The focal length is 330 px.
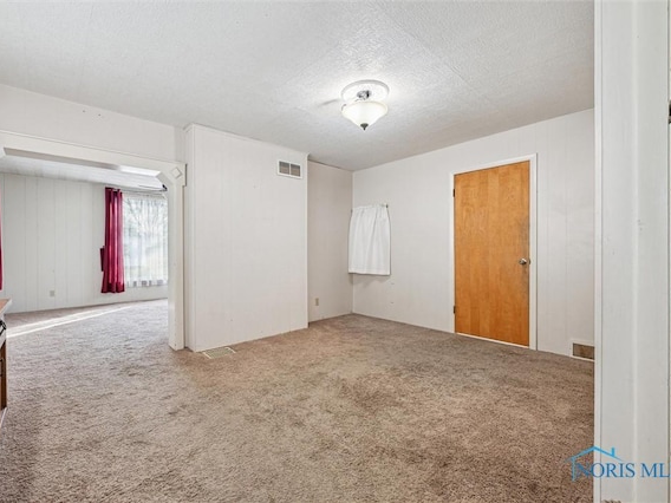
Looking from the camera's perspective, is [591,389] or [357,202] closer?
[591,389]

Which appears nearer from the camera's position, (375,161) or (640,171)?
(640,171)

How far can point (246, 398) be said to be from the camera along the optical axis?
2.40 meters

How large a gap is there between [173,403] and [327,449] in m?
1.21

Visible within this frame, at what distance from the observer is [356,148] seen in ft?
14.2

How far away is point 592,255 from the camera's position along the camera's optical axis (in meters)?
3.35

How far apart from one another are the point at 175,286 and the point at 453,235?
3393mm

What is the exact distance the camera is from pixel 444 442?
1913 millimetres

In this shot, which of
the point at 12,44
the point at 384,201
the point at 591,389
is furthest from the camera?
the point at 384,201

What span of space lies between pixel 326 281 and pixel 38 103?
12.9 ft

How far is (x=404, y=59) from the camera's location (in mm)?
2331

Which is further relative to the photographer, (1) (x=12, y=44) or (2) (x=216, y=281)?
(2) (x=216, y=281)

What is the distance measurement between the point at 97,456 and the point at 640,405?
7.47 feet

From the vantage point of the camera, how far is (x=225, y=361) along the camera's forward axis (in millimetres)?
3151

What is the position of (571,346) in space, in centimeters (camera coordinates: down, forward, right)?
(95, 344, 235)

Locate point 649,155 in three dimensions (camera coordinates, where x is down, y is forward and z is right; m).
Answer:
(-0.20, 0.72, 0.65)

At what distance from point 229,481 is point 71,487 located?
0.72 m

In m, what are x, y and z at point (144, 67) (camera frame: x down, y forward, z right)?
(-1.34, 2.34, -1.40)

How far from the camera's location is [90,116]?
2.96 metres

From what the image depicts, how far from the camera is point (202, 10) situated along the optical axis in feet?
5.90

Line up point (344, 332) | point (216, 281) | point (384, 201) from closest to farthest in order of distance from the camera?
point (216, 281), point (344, 332), point (384, 201)

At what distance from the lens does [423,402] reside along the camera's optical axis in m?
2.41

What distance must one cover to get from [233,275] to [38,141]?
2.12m
